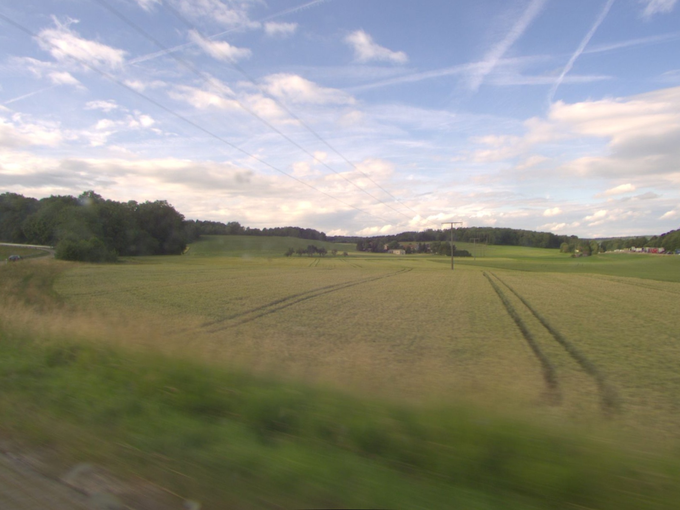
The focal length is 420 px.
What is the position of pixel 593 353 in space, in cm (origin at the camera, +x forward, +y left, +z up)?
(2159, -1328, -494)

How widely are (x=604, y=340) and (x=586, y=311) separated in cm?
1228

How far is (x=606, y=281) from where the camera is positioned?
70126mm

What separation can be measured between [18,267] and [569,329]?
238 feet

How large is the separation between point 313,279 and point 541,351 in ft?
153

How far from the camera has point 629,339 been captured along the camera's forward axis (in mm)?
24507

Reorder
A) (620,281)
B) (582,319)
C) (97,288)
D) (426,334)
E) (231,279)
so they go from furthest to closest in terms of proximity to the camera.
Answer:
(620,281)
(231,279)
(97,288)
(582,319)
(426,334)

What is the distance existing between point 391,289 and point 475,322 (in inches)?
853

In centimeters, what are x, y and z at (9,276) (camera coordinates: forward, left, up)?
(4978, 3919, -239)

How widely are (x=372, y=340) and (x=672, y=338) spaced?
18516mm

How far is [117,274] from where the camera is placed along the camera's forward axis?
2619 inches

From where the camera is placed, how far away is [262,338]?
25.6m

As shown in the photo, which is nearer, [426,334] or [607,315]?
[426,334]

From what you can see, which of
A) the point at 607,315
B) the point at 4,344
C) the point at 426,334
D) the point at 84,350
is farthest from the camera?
the point at 607,315

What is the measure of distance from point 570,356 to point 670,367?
13.3ft

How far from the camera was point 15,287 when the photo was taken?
135ft

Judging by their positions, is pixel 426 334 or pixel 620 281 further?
pixel 620 281

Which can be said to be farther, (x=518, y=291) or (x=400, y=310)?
(x=518, y=291)

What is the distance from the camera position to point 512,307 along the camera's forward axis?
36.7 metres

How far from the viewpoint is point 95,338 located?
6.35 meters

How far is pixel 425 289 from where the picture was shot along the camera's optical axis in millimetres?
51345

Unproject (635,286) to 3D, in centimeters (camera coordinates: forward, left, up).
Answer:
(6166, -4404, -445)

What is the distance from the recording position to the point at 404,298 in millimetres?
42152
